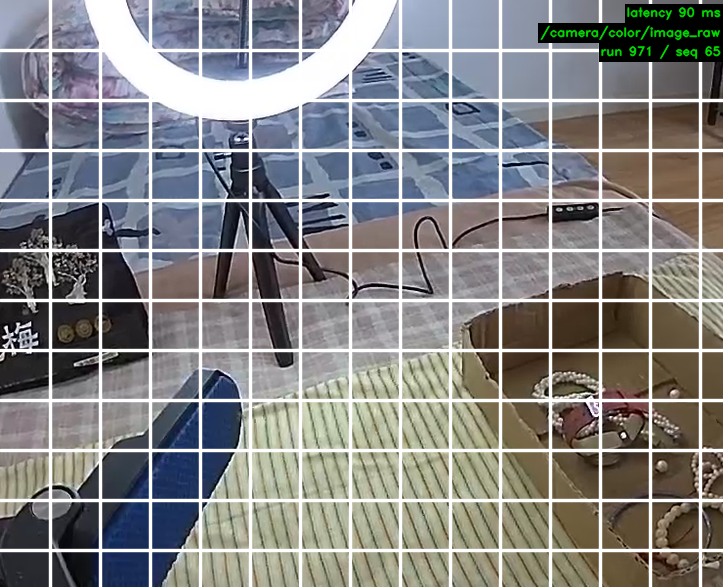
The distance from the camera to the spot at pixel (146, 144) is 1115mm.
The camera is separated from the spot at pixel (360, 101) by 1236mm.
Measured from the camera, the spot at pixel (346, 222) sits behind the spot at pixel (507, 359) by 298mm.
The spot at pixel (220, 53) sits 1138mm from the camera.
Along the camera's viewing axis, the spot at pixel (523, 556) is 351mm out.
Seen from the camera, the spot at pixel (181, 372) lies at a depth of 537mm.
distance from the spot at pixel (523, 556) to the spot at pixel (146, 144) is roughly 1033mm
